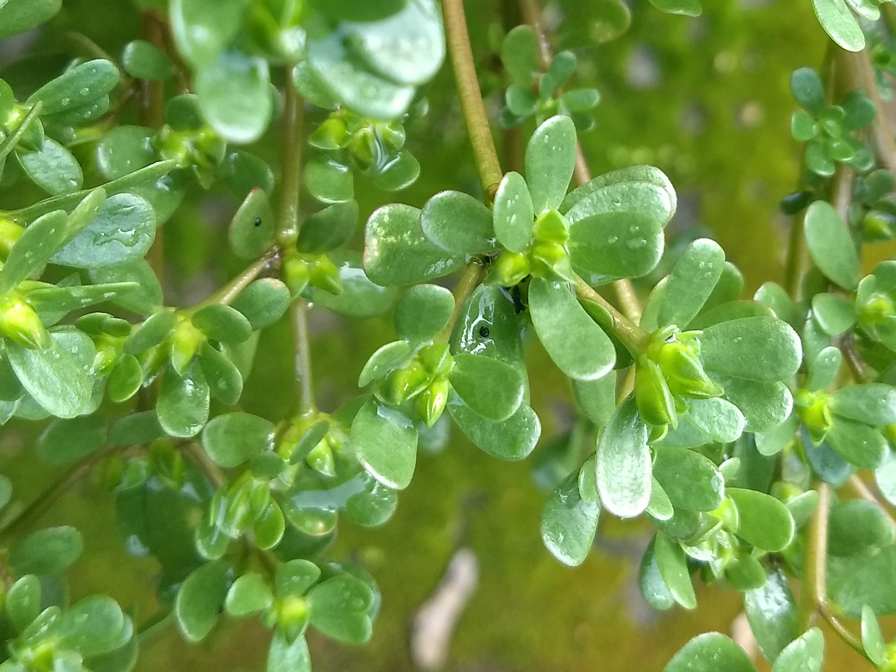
(1) Depth estimate for the green leaf @ (624,463), please.
Solution: 0.136m.
(2) Is the camera closer to the rosette of leaves @ (281,604) than to the flower bud @ (653,395)? (yes/no)
Solution: No
(3) How far is the stem @ (291,166) from where the picture was taken?
Solution: Somewhere near 0.171m.
(4) The spot at pixel (857,114) nearer to the lens than the spot at pixel (866,416)? (yes/no)
Solution: No
(5) Distance of the spot at pixel (185,517) from the lens?
Solution: It's about 0.172m away.
